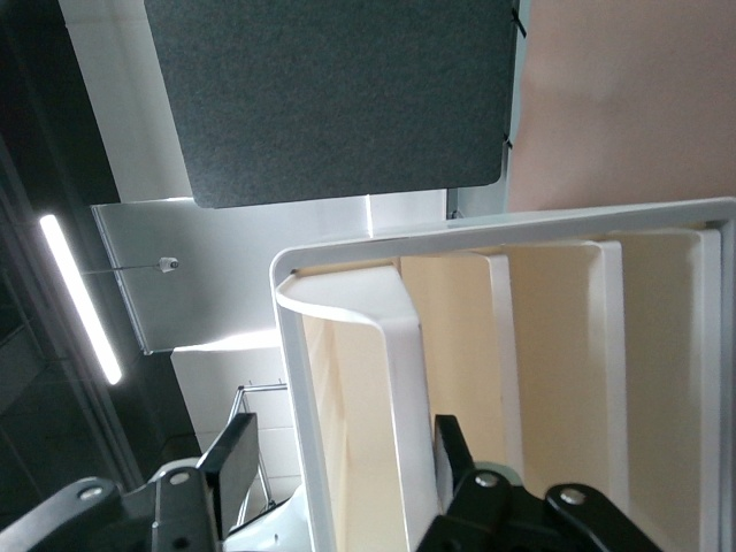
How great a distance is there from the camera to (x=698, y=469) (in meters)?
0.308

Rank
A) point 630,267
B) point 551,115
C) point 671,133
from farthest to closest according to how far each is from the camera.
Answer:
point 551,115 > point 671,133 > point 630,267

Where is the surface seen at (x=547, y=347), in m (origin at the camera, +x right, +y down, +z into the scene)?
(0.122, 0.046, 0.307)

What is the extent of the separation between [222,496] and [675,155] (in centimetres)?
37.7

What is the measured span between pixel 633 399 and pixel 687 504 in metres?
0.091

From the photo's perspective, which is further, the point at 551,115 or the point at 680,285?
the point at 551,115

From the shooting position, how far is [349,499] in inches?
14.84

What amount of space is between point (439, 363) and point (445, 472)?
279mm

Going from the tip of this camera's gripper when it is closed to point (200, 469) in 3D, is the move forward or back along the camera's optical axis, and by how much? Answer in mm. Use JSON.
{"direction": "back", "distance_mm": 46}

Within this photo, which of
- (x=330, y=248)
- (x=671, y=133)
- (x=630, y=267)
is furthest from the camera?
(x=671, y=133)

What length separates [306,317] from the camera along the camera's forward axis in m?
0.284

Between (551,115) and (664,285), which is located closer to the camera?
(664,285)

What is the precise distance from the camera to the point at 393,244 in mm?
259

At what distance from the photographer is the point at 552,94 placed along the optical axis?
1.725 ft

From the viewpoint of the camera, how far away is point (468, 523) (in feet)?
0.301

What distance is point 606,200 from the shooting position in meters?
0.432

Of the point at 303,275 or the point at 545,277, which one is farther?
the point at 545,277

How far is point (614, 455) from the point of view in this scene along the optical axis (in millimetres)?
289

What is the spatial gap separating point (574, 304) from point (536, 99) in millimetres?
381

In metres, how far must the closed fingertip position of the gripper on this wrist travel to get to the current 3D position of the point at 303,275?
0.124

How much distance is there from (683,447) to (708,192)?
0.180 meters

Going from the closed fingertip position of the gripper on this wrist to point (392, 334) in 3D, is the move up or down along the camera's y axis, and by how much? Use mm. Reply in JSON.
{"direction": "up", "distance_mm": 41}

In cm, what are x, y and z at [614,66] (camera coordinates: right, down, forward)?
(22.1, -19.5, 40.1)

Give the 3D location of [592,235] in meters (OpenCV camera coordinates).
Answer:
(0.134, -0.028, 0.268)

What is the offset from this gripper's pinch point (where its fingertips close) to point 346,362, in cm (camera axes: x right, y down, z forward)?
(-1.0, 0.4, 19.8)

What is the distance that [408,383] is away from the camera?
174mm

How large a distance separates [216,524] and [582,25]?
1.746ft
